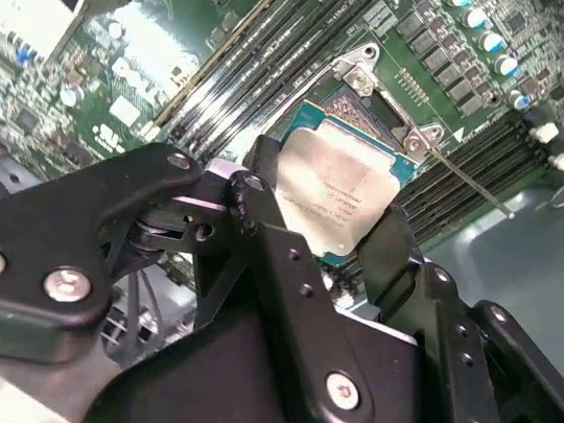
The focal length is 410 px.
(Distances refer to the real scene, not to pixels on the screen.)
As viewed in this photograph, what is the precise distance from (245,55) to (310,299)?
0.164 metres

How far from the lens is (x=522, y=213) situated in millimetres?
234

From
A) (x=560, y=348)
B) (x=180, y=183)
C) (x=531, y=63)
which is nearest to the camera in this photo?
(x=180, y=183)

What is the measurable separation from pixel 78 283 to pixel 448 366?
0.068m

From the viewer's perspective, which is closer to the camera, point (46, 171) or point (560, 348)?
point (560, 348)

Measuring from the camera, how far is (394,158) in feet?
0.464

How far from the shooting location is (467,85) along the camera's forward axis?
203 millimetres

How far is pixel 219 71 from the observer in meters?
0.214

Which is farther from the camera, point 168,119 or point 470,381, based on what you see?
point 168,119

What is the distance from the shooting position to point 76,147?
245 millimetres

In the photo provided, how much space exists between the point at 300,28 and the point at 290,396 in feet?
0.597

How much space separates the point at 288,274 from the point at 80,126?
20.6cm

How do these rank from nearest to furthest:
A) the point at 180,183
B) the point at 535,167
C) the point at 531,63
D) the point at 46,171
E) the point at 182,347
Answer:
the point at 182,347 → the point at 180,183 → the point at 531,63 → the point at 535,167 → the point at 46,171

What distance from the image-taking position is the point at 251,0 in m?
0.197

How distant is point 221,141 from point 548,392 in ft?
0.625

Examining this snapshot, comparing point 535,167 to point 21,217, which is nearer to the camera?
point 21,217

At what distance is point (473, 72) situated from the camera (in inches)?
8.04

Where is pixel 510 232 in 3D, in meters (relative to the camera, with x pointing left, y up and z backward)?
(-0.131, -0.012, -0.231)

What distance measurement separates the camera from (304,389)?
59mm

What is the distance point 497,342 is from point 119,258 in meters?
0.095

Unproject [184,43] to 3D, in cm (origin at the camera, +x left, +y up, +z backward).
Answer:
(4.9, 8.5, -21.0)

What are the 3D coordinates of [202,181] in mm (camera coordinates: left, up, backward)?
(22, 8, -113)

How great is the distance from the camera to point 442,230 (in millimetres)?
253
